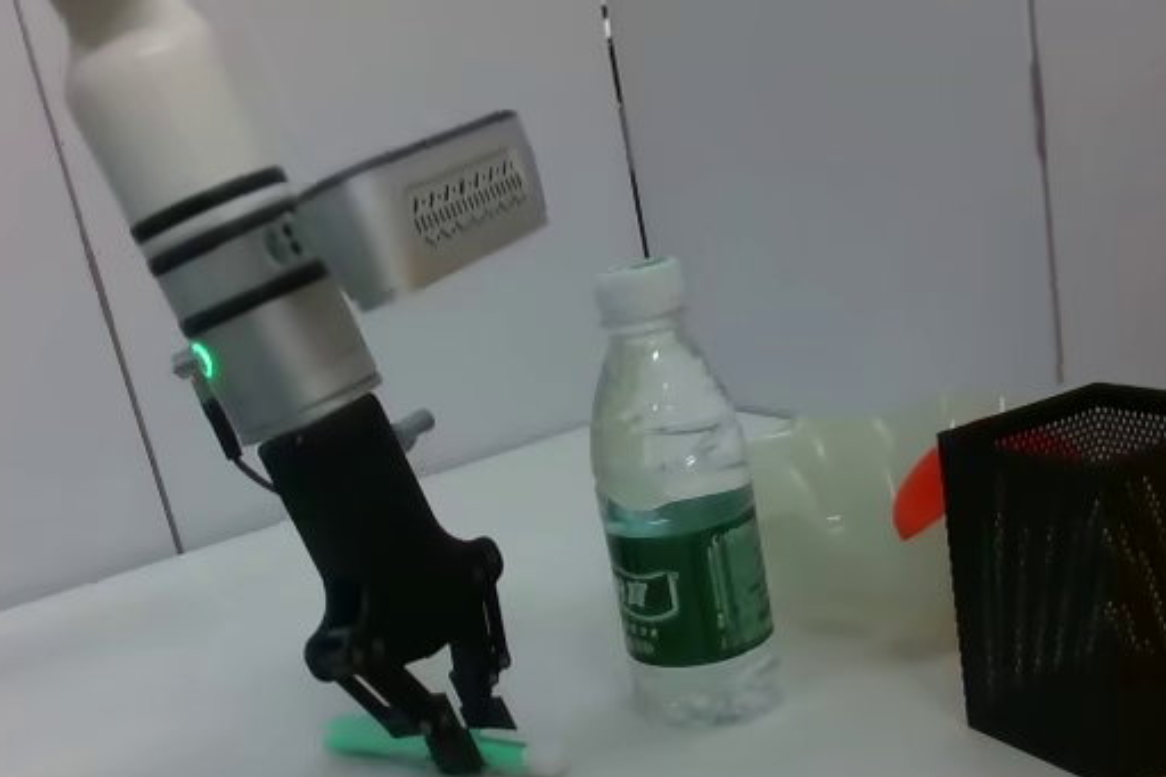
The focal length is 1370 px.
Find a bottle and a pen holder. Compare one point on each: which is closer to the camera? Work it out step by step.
Bottle: pixel (668, 456), depth ≈ 51.3 cm
Pen holder: pixel (1105, 502), depth ≈ 41.3 cm
Compare the depths: 41.3 < 51.3
Closer: pen holder
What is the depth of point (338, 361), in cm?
47.0
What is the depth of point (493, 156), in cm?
44.2
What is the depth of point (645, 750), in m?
0.541
